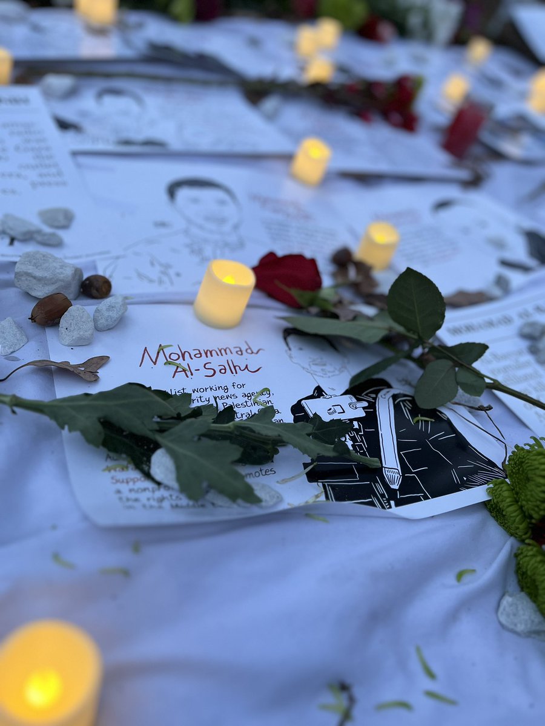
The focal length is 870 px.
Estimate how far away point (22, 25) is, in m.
0.85
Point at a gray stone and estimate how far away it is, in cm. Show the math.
Pixel: (258, 489)
Opposite edges: (204, 500), (281, 495)
Size in the image = sqrt((281 - 204)^2 + (500 - 495)^2) = 77 px
Physical size ≈ 4.2 cm
Distance = focal length * physical size / size in the image = 870 * 4.2 / 77 = 47.5 cm
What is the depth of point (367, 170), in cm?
82.6
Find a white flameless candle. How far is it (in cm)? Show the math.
Pixel: (224, 293)
Opposite edges: (209, 325), (238, 262)
Size in the image = sqrt((238 - 209)^2 + (325 - 262)^2) = 69 px
Physical size ≈ 4.5 cm
Distance = focal length * physical size / size in the image = 870 * 4.5 / 69 = 56.7 cm
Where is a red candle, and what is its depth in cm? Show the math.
Pixel: (464, 128)
Opposite edges: (450, 153), (479, 104)
Size in the image = sqrt((479 - 450)^2 + (153 - 104)^2) = 57 px
Physical size ≈ 6.0 cm
Distance = focal length * physical size / size in the image = 870 * 6.0 / 57 = 91.6 cm
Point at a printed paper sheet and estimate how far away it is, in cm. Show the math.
Pixel: (294, 395)
Opposite edges: (58, 385), (501, 457)
Size in the image = sqrt((501 - 58)^2 + (457 - 385)^2) = 449 px
Physical size ≈ 27.4 cm
Distance = focal length * physical size / size in the image = 870 * 27.4 / 449 = 53.1 cm
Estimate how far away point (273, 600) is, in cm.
45.5
